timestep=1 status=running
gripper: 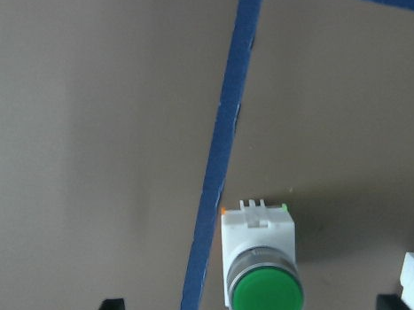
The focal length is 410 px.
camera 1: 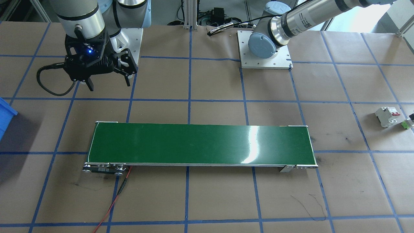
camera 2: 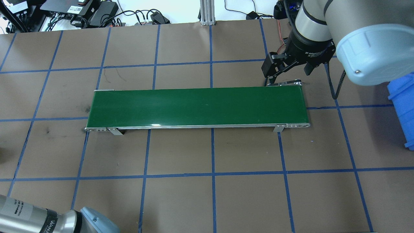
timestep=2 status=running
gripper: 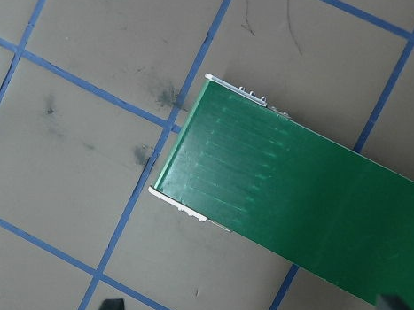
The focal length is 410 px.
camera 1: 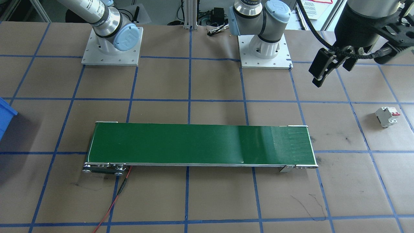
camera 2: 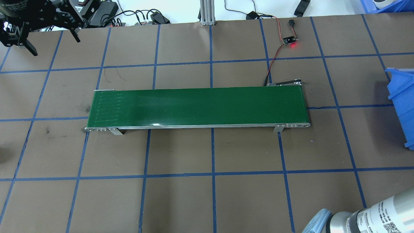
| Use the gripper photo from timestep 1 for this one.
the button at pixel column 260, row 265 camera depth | 14.2 centimeters |
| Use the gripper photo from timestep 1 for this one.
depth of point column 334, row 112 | 19.0 centimeters |
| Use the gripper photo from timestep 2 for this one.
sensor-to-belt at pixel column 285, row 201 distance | 48.0 centimeters |
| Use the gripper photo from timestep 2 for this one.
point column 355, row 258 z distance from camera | 47.2 centimeters |
